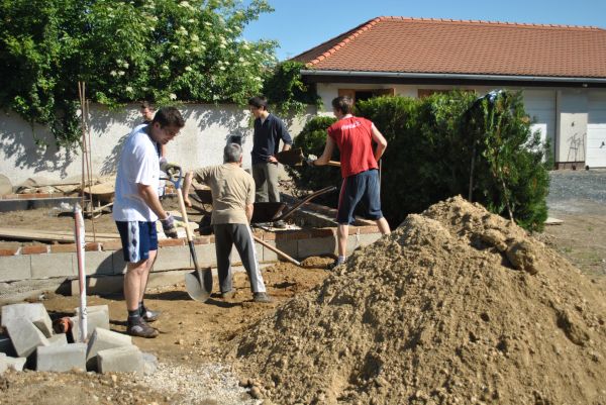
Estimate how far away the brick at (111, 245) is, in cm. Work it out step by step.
Edge pixels: (102, 246), (121, 244)
Real span: about 18.9 cm
Apparent span = sqrt((121 - 102)^2 + (246 - 244)^2) = 19 px
Focal length: about 630 px
Distance = focal length * real span / apparent span = 630 * 18.9 / 19 = 626.7 cm
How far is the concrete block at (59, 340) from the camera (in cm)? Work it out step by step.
Edge pixels: (48, 339), (66, 338)
Real span: about 12.8 cm
Apparent span = sqrt((66 - 48)^2 + (339 - 338)^2) = 18 px
Distance = focal length * real span / apparent span = 630 * 12.8 / 18 = 448.0 cm
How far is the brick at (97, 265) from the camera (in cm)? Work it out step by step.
Edge pixels: (85, 263), (113, 263)
Real span: about 26.9 cm
Apparent span = 113 - 85 = 28 px
Distance = focal length * real span / apparent span = 630 * 26.9 / 28 = 605.2 cm
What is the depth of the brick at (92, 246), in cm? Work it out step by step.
Edge pixels: (84, 247), (101, 246)
Real span: about 16.6 cm
Apparent span = sqrt((101 - 84)^2 + (247 - 246)^2) = 17 px
Distance = focal length * real span / apparent span = 630 * 16.6 / 17 = 615.2 cm
